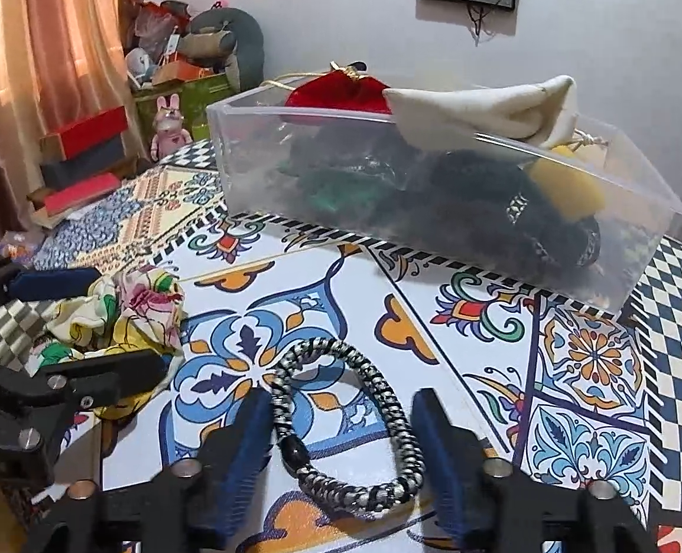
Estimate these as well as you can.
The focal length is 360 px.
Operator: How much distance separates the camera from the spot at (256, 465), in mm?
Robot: Somewhere near 92mm.
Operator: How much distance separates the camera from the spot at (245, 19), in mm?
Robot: Somewhere near 1417mm.
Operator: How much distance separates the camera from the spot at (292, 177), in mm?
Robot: Somewhere near 204mm.
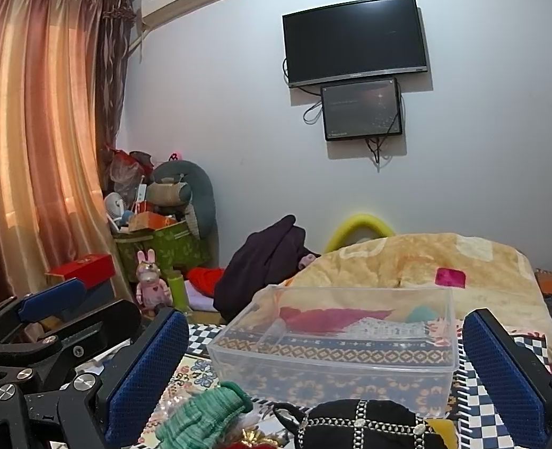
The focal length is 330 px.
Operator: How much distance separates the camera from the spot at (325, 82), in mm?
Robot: Somewhere near 1568mm.
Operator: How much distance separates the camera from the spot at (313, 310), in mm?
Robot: Somewhere near 452mm.
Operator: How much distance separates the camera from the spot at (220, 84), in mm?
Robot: Somewhere near 1865mm.
